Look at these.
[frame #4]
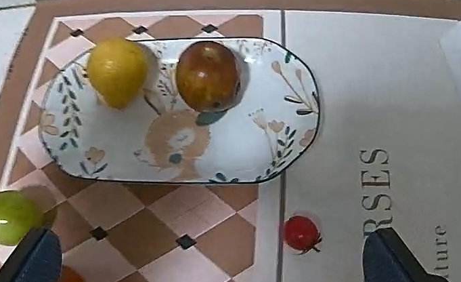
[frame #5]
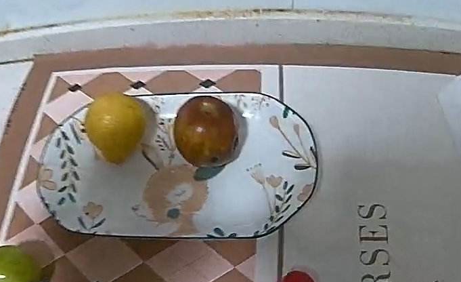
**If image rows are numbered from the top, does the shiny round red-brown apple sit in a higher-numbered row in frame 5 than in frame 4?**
yes

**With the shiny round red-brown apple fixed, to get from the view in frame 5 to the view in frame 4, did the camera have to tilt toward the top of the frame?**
no

